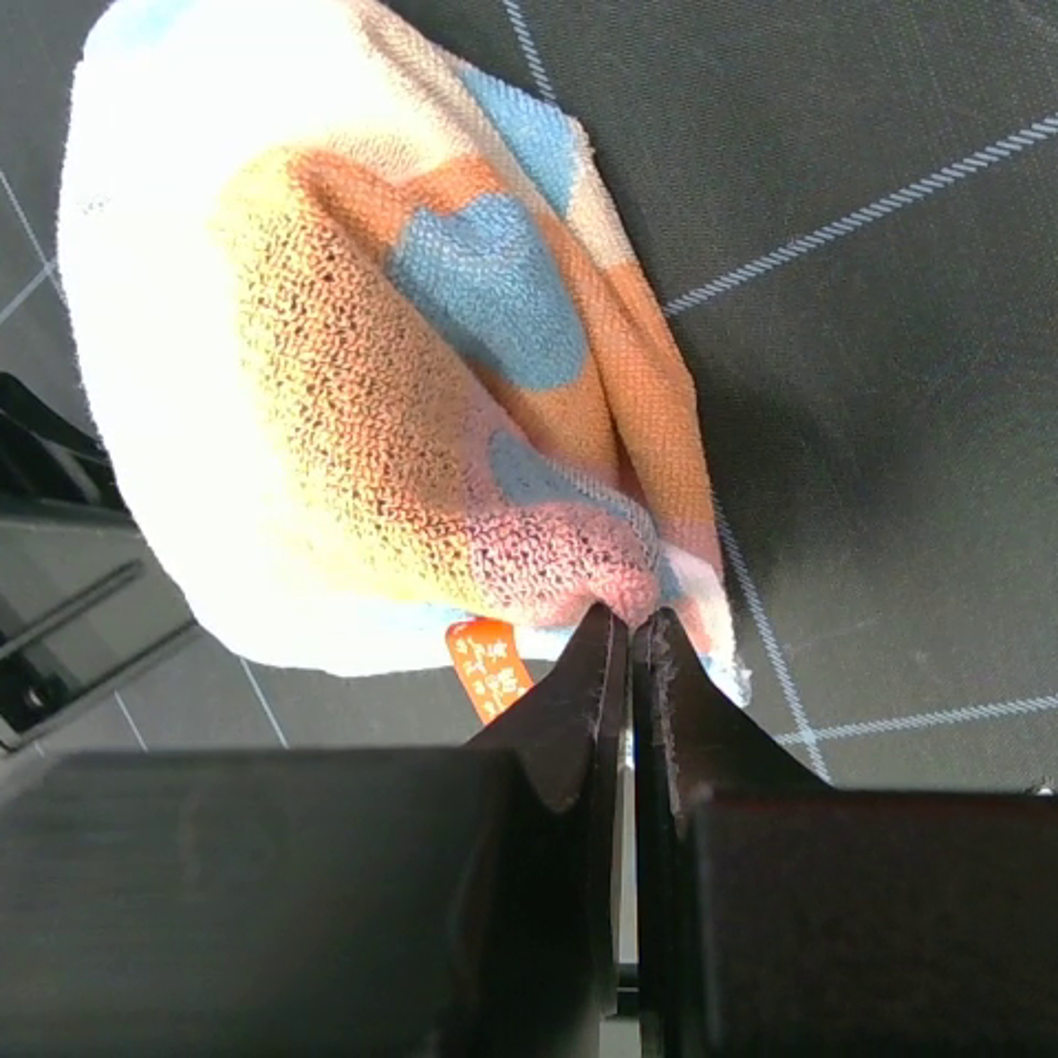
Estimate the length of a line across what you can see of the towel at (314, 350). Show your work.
True size ~ 12.4 cm
Endpoints: (78, 350), (677, 350)
Size in the image = 677 - 78 = 599 px
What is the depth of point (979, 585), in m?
0.182
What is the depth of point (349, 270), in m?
0.141
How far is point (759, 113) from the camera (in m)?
0.172
